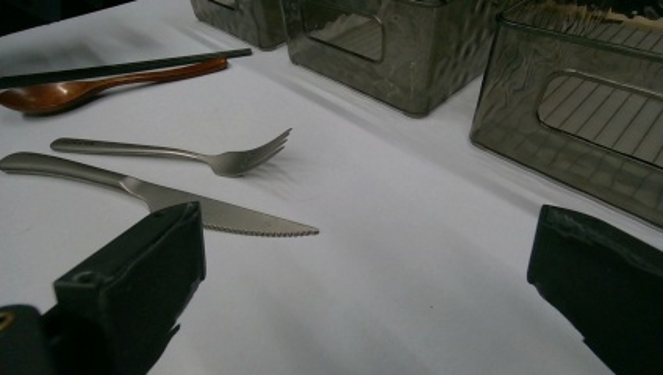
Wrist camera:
[request] Along the viewing direction, how far away is the surface at (645, 89)?
1: 140 mm 2: 95 mm
[reply] 1
[request] Along the viewing direction, how far away is the surface at (605, 346)?
1: 39 mm 2: 70 mm
[reply] 2
[request] Along the viewing direction, how far away is the surface at (393, 178)?
1: 201 mm 2: 55 mm 3: 85 mm 4: 131 mm
[reply] 1
[request] Along the viewing direction, how far away is the surface at (385, 347)?
1: 38 mm 2: 258 mm 3: 136 mm 4: 72 mm
[reply] 3
